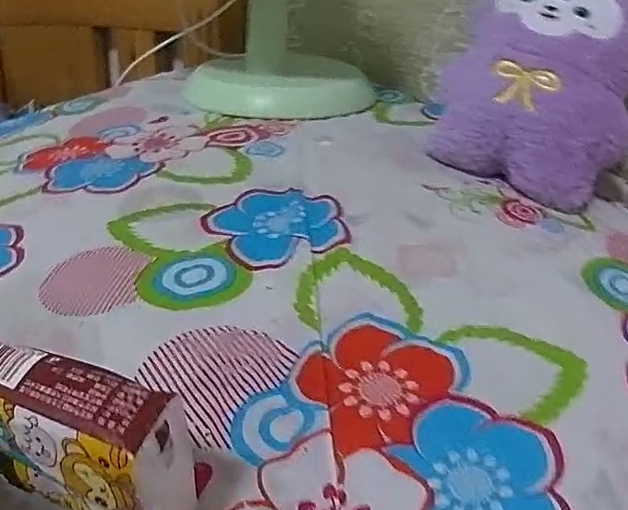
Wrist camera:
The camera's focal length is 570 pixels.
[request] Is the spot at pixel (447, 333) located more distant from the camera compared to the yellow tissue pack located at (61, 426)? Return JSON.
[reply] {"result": true}
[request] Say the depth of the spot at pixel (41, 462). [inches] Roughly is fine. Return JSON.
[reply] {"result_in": 5}
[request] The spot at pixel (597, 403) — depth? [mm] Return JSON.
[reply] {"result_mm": 201}
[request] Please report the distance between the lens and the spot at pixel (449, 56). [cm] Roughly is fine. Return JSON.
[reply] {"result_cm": 51}
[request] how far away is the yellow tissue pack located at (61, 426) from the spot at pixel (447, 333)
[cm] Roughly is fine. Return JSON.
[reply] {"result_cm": 16}
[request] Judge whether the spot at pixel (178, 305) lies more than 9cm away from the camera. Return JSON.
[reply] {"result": true}
